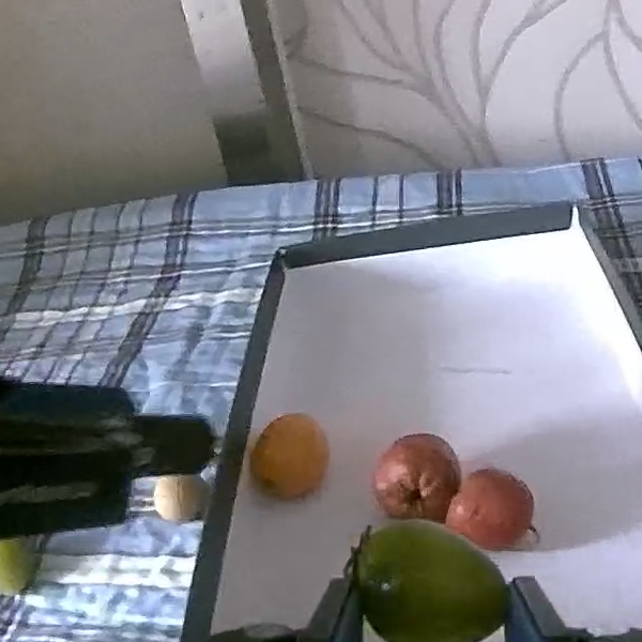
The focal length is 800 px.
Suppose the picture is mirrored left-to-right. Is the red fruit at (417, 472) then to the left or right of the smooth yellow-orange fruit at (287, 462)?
Left

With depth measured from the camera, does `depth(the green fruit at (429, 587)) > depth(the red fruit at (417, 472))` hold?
No

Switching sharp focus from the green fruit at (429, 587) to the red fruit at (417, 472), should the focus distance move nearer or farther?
Farther

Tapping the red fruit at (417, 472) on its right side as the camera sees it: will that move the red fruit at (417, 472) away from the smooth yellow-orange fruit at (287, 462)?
No

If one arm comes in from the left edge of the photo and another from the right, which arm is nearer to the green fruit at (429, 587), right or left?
Right

